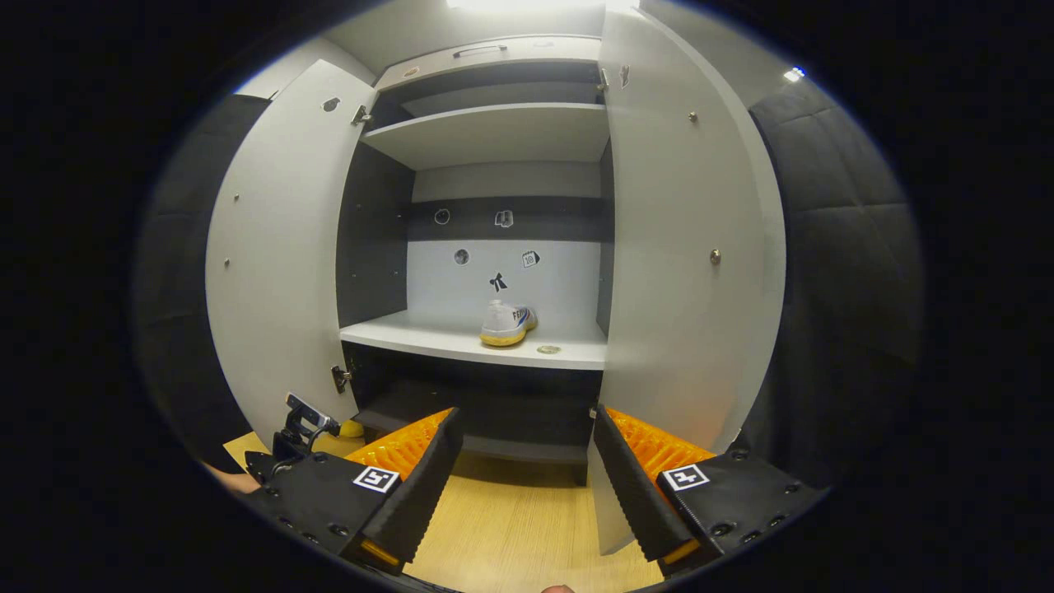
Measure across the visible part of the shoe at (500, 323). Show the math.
Physical size ≈ 6.8 cm
Endpoints: (486, 320), (527, 330)
Apparent size = √((527 - 486)² + (330 - 320)²) = 42 px
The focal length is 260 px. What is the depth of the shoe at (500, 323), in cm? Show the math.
Depth = focal length · physical size / apparent size = 260 · 6.8 / 42 = 42.1 cm
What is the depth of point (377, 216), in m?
0.481
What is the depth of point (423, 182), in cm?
59.6
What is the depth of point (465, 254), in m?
0.620
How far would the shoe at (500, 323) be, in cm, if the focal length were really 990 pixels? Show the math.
Depth = focal length · physical size / apparent size = 990 · 6.8 / 42 = 160.3 cm
